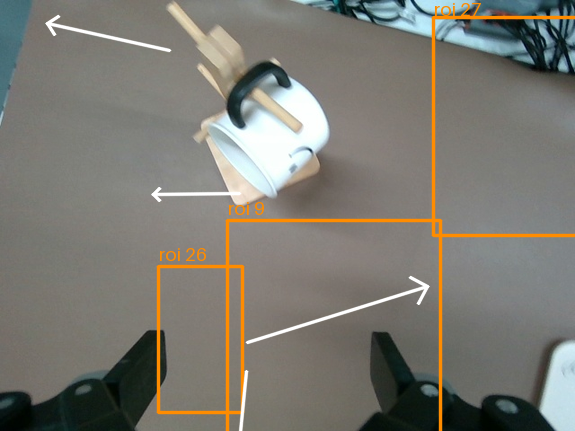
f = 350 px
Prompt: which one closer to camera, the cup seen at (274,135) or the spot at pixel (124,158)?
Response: The cup seen at (274,135).

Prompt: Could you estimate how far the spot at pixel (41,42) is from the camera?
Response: Approx. 61.8 centimeters.

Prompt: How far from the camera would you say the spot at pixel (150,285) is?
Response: Approx. 60.3 centimeters.

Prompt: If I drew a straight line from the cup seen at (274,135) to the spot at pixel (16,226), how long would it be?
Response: Approx. 56.2 centimeters.

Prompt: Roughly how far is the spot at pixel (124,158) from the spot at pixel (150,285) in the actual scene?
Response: Approx. 22.7 centimeters.

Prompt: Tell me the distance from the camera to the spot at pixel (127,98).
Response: Approx. 61.4 centimeters.

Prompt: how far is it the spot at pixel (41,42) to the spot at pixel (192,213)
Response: Approx. 41.0 centimeters.

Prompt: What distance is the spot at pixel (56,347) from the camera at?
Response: Approx. 60.2 centimeters.

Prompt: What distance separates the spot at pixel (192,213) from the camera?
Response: Approx. 60.6 centimeters.

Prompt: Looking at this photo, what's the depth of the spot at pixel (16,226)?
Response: Approx. 60.9 centimeters.

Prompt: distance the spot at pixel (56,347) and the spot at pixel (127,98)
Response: Approx. 45.6 centimeters.

